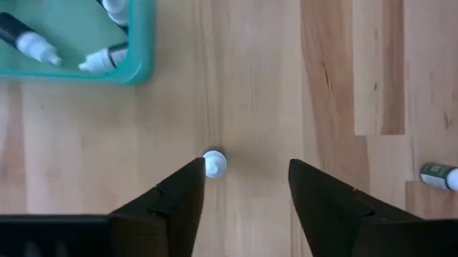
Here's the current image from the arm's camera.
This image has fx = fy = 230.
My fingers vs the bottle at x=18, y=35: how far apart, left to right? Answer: 17.2 cm to the left
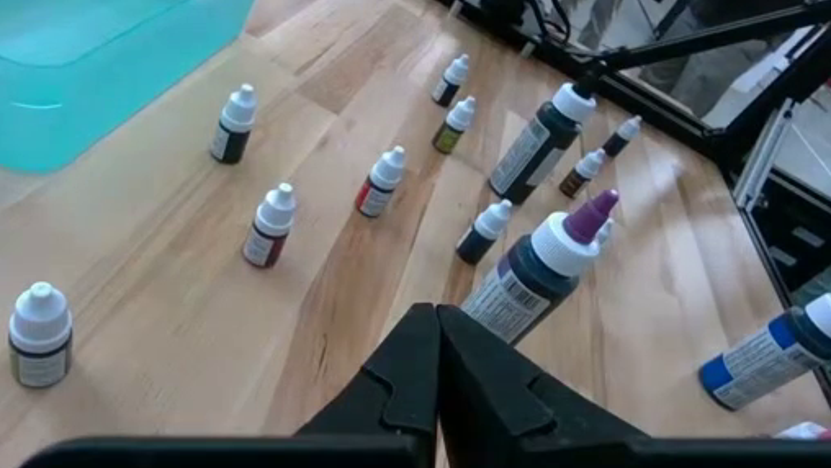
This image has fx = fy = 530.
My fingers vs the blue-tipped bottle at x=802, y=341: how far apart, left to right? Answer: 23.3 cm to the right
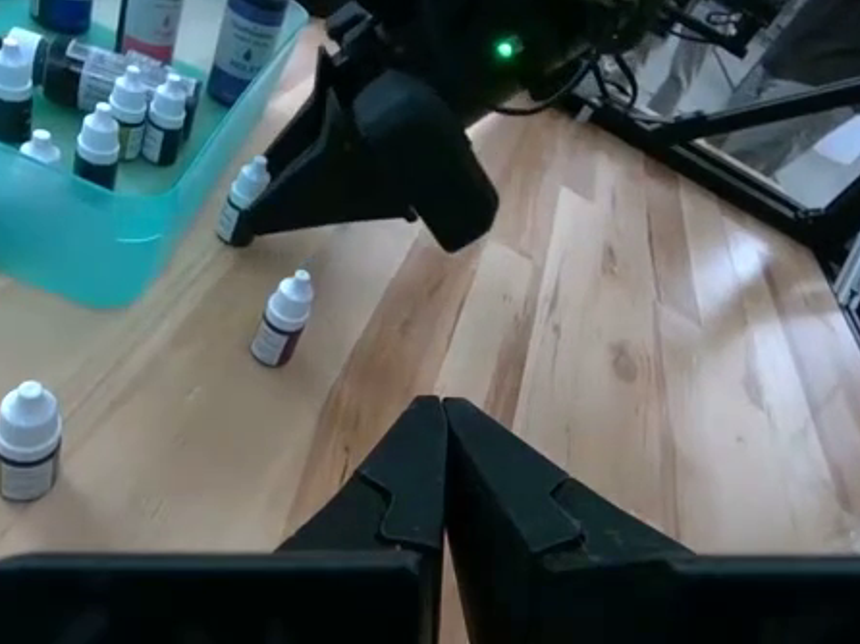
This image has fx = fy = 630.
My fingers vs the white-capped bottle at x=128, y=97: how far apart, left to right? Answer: 14.5 cm to the left
